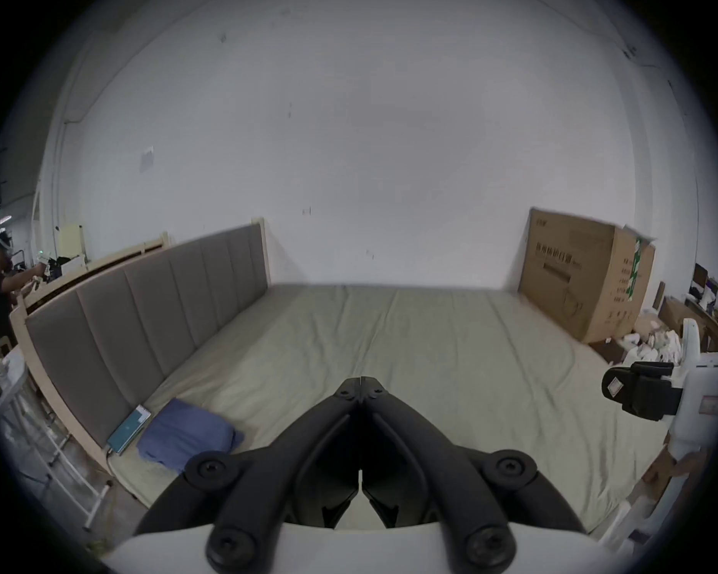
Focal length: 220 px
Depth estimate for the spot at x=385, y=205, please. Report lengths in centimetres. roughly 103.6 centimetres
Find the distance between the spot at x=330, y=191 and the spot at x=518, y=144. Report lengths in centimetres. roughly 109.1 centimetres
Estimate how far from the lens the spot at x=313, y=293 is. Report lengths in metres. roughly 1.063 metres
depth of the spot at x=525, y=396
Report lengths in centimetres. roughly 41.2 centimetres
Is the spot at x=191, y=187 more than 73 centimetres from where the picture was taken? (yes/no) yes
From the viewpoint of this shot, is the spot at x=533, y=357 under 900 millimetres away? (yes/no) yes
